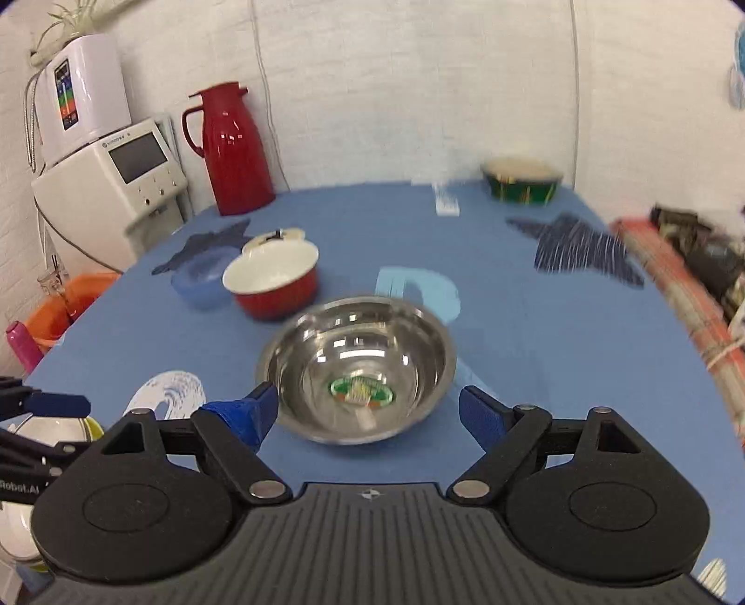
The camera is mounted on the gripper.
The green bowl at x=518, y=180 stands 5.0 cm high.
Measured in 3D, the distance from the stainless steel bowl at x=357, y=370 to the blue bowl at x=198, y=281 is 29.0 cm.
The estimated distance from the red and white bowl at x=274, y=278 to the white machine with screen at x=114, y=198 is 53.0 cm.
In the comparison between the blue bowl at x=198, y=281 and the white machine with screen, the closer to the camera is the blue bowl.
